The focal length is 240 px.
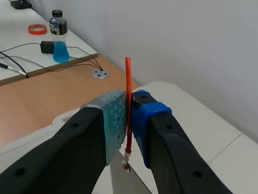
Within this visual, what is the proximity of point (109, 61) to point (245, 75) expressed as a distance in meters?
0.665

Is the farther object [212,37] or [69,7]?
[69,7]

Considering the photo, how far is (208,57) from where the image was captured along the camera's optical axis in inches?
28.01

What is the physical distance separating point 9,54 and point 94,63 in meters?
0.367

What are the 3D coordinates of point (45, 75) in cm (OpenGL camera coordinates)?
(-34.3, 8.8, -101.0)

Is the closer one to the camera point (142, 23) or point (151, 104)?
point (151, 104)

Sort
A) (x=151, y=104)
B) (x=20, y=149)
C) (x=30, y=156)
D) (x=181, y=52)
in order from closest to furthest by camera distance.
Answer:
(x=30, y=156) < (x=151, y=104) < (x=20, y=149) < (x=181, y=52)

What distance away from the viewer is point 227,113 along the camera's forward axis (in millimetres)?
734

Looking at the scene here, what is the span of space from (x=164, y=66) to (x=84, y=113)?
0.801 meters

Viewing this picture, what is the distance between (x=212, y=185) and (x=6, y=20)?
1.503 meters

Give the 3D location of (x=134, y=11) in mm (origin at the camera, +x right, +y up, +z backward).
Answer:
(22, 323, -887)

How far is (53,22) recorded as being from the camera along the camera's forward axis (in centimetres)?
96.6

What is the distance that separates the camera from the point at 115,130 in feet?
0.382

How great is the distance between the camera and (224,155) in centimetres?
50.2

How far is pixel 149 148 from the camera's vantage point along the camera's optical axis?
104mm

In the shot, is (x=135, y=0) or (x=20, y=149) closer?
(x=20, y=149)

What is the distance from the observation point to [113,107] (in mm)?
112

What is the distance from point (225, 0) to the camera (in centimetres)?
60.2

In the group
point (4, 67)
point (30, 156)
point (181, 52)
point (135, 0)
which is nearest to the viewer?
point (30, 156)

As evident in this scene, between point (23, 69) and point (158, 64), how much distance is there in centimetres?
55.8

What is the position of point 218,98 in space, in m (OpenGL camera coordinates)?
(0.288, -0.006, -0.741)

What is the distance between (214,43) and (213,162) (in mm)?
359

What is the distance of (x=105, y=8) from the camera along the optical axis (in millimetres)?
1019
